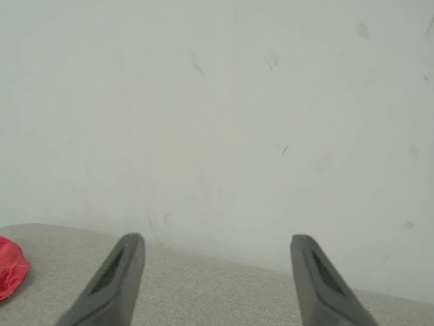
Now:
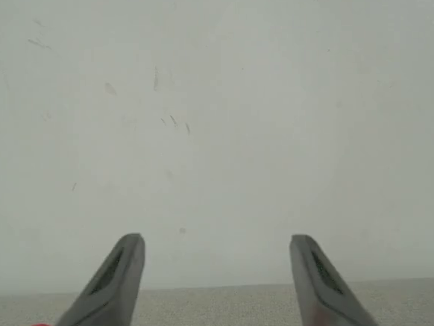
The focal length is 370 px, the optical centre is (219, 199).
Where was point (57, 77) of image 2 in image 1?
[296, 13]
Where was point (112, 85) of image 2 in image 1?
[365, 26]
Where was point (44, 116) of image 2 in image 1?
[269, 61]
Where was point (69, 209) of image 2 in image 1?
[273, 175]
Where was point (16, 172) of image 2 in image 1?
[224, 124]
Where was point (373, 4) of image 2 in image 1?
out of view
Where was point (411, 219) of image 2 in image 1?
out of view
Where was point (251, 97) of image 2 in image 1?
out of view
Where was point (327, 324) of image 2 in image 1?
on the gripper
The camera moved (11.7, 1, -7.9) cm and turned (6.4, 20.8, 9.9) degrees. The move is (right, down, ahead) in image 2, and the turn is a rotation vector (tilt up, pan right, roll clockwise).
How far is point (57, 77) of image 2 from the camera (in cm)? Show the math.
In image 1: (296, 13)
Lens distortion: small
With the camera's turn undone = (296, 13) rotated by (-6.4, -20.8, -9.9) degrees = (132, 63)
Parallax in x = 132 − 57 = 75 px
Pixels from centre = 132 − 219 = -87 px
Depth = (focal length × move right − pixels from centre × move ahead) / parallax = (370 × 11.7 − (-87) × (-7.9)) / 75 = (4329 − 687.3) / 75 = 3641.7 / 75 = 48.6 cm
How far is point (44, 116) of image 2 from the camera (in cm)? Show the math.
In image 1: (269, 61)
Lens distortion: small
With the camera's turn undone = (269, 61) rotated by (-6.4, -20.8, -9.9) degrees = (113, 109)
Parallax in x = 113 − 44 = 69 px
Pixels from centre = 113 − 219 = -106 px
Depth = (focal length × move right − pixels from centre × move ahead) / parallax = (370 × 11.7 − (-106) × (-7.9)) / 69 = (4329 − 837.4) / 69 = 3491.6 / 69 = 50.6 cm
